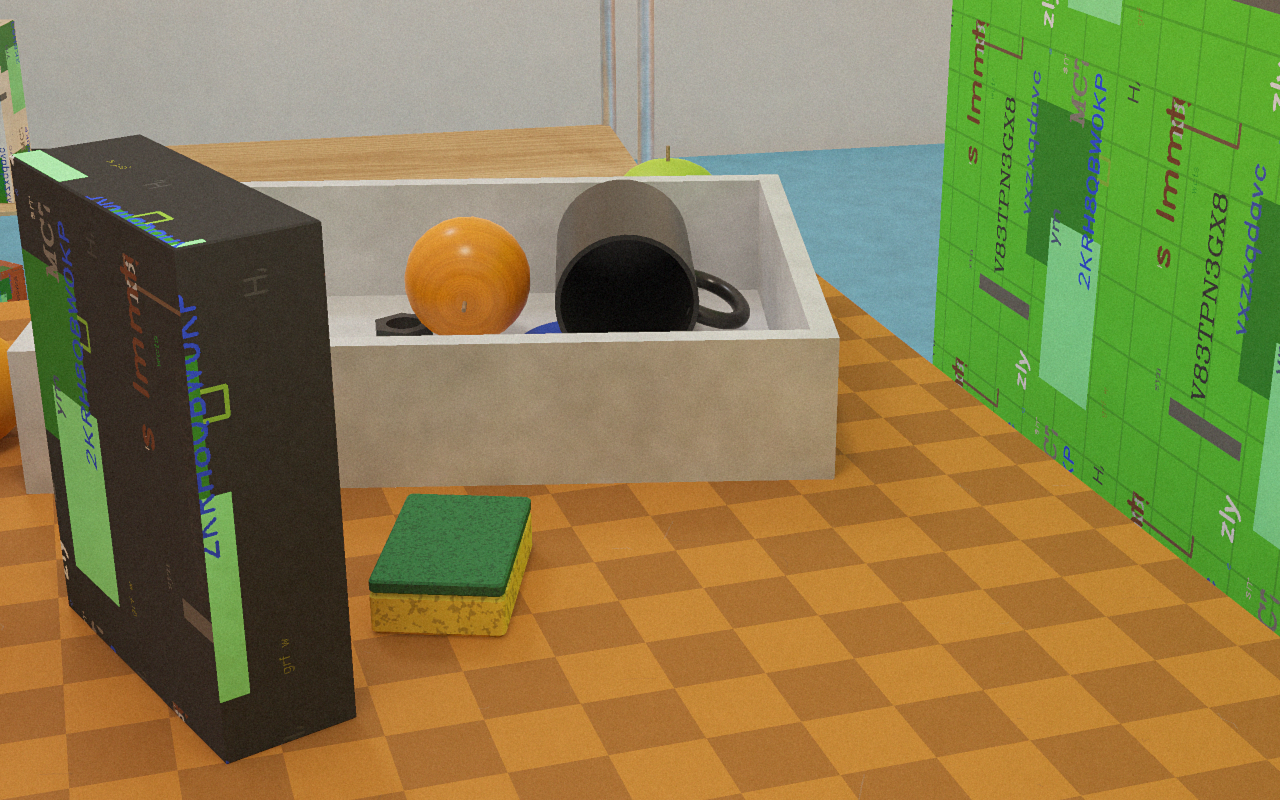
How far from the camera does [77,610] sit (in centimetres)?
81.9

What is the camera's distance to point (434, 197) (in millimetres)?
1184

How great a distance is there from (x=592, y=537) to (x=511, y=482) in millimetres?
73

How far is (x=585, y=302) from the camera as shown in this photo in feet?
3.762

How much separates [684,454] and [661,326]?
0.183 meters

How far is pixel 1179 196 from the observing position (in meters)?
1.096

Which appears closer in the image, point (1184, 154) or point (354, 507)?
point (354, 507)

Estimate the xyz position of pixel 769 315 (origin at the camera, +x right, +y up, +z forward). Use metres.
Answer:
(0.078, 0.051, 1.138)

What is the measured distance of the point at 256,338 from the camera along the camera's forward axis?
0.665m

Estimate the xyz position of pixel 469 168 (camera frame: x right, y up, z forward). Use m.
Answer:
(-0.211, 0.286, 2.352)

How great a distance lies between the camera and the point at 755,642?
31.34 inches

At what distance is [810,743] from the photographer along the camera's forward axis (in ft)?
2.374

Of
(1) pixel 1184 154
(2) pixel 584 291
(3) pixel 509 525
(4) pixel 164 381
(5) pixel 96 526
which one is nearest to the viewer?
(4) pixel 164 381

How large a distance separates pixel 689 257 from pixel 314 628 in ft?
1.394

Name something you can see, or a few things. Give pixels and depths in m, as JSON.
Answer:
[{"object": "mug", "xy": [633, 268], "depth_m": 1.162}]

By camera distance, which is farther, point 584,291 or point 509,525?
point 584,291

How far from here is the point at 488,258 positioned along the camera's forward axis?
1.060 meters

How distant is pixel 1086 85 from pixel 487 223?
0.390 metres
